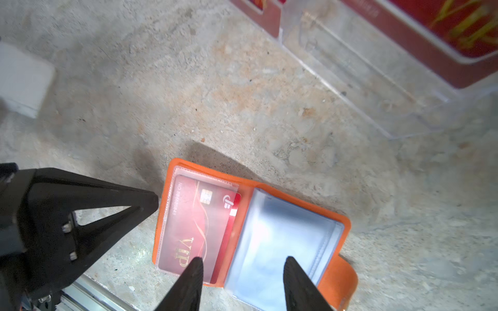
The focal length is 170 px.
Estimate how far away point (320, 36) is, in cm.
11.8
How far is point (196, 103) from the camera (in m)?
0.151
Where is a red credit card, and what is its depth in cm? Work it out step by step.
Pixel: (201, 204)
Edge pixels: (166, 221), (223, 237)
Apparent span = sqrt((223 - 166)**2 + (237 - 221)**2) = 59 px
Real span ~ 4.9 cm
Distance from the camera = focal length * real span / apparent span = 170 * 4.9 / 59 = 14.1 cm
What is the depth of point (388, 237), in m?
0.126
